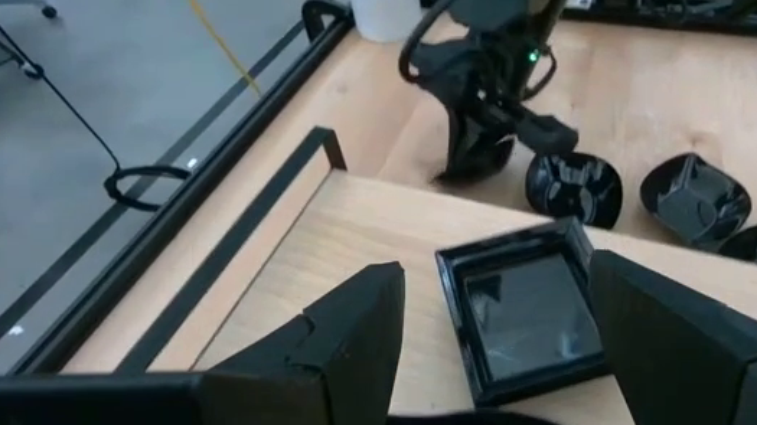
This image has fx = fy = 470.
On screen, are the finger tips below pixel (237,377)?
Nope
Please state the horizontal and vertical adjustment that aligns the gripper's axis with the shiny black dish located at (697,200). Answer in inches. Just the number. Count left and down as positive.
-7.9, 3.6
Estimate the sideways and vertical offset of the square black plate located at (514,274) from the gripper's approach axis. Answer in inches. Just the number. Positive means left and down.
-0.7, 1.8
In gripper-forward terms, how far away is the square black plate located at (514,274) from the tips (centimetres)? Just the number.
7.5
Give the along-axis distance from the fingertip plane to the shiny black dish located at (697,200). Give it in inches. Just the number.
10.7
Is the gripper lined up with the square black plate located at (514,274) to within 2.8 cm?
Nope
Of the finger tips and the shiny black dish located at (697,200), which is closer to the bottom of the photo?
The finger tips
